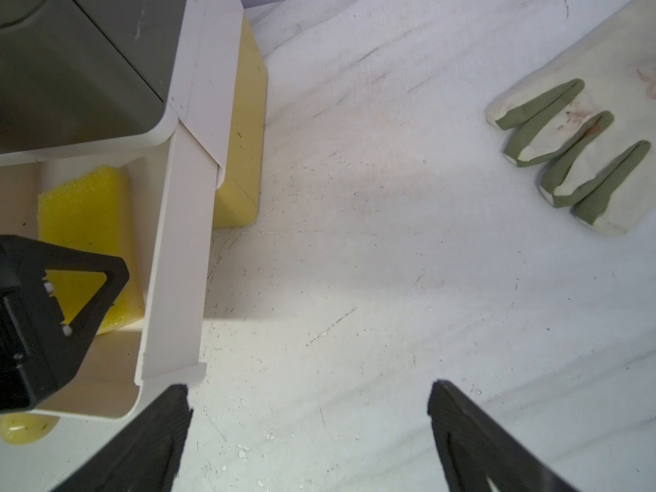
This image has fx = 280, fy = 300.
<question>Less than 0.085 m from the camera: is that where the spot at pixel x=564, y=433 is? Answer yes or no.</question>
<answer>No</answer>
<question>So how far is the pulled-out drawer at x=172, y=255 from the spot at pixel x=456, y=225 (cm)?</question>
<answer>23.3 cm</answer>
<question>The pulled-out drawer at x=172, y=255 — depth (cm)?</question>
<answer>15.6 cm</answer>
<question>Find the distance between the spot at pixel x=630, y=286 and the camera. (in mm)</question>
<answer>231 mm</answer>
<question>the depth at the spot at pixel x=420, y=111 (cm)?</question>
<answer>29.6 cm</answer>
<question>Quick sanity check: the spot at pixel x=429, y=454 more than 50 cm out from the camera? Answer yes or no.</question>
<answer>No</answer>
